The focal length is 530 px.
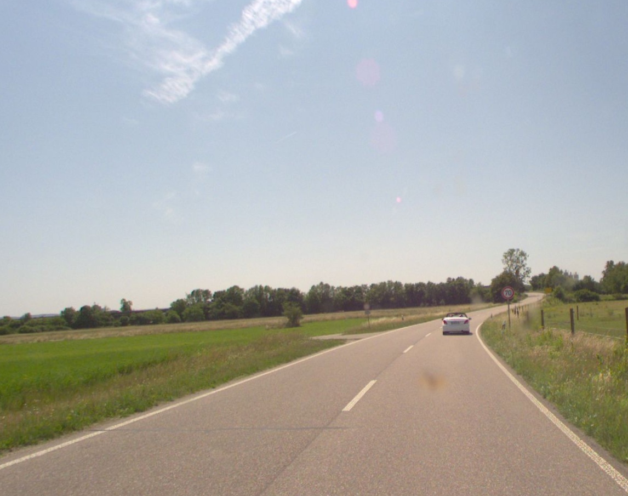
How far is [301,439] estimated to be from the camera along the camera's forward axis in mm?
6545

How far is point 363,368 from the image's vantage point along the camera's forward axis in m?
14.8

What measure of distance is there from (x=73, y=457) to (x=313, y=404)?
3815mm

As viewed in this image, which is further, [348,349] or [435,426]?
[348,349]

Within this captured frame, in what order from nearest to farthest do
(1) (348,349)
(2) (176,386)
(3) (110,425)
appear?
(3) (110,425)
(2) (176,386)
(1) (348,349)

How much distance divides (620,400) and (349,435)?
13.2 ft

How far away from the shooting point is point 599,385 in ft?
22.5

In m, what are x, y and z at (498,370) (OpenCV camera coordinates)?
(4.77, 3.10, 12.85)

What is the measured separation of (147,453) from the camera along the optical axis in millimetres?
6443

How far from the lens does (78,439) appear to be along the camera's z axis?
7.42 metres

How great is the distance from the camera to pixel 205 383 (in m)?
12.2

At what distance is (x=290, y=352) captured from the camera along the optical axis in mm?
19862

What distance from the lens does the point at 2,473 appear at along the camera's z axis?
5967 mm

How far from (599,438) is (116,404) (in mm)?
7751

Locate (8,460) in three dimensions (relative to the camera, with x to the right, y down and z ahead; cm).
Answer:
(-334, 239, 656)

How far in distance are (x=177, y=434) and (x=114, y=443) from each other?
2.35 feet

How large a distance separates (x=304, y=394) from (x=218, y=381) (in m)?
3.10

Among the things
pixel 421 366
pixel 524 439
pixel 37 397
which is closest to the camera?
pixel 524 439

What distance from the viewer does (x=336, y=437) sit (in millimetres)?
6579

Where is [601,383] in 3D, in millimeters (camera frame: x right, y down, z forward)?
(4617, 2123, 7653)

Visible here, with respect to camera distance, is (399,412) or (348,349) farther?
(348,349)

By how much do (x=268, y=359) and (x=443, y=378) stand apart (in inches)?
294
